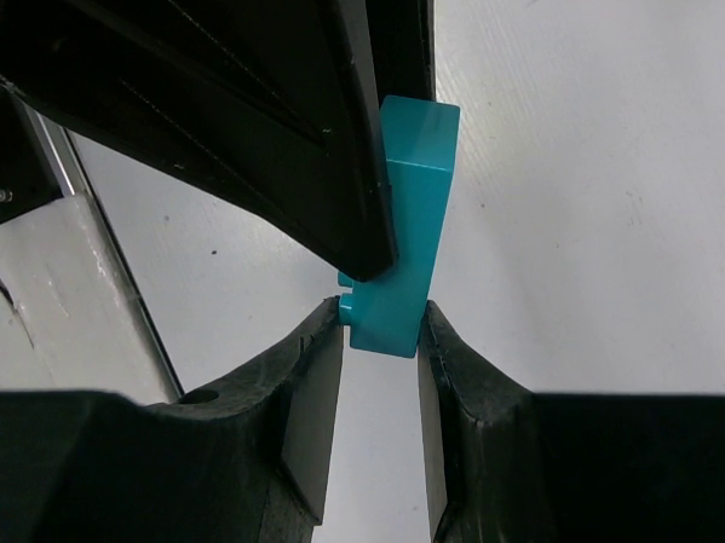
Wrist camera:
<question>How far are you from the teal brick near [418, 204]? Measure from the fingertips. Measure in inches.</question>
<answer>2.2 inches</answer>
